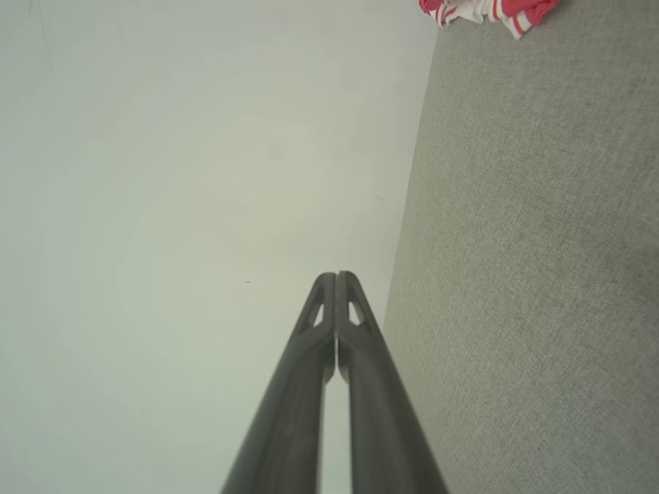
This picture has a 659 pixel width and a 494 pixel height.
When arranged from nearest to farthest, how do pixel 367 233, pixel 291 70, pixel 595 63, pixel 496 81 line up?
pixel 595 63 < pixel 496 81 < pixel 291 70 < pixel 367 233

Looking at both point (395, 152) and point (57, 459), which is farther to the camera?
point (57, 459)

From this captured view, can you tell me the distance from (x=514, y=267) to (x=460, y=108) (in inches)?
6.13

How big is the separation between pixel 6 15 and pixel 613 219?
2.307 feet

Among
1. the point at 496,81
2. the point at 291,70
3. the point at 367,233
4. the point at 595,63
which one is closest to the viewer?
the point at 595,63

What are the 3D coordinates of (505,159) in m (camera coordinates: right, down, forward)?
(0.111, -0.056, 0.212)

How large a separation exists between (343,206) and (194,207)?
248mm

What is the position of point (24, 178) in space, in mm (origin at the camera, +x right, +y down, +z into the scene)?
(-470, -105, 543)

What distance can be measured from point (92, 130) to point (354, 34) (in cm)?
40.9

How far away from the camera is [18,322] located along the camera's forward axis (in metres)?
0.631

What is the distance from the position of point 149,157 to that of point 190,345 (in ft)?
1.114

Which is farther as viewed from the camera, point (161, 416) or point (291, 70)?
point (161, 416)

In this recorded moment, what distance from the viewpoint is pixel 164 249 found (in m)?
0.593

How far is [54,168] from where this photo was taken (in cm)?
54.1

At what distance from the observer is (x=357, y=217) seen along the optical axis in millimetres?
612

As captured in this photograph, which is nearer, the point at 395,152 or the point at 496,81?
the point at 496,81

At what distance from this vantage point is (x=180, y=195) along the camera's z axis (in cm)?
57.4

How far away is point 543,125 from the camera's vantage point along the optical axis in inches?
7.11

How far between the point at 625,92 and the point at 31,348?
0.904 meters

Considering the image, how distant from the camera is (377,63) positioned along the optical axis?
0.518 meters

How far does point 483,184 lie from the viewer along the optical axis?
0.237 metres

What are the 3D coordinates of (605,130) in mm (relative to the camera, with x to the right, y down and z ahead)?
(120, -51, 142)

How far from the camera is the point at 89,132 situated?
529mm
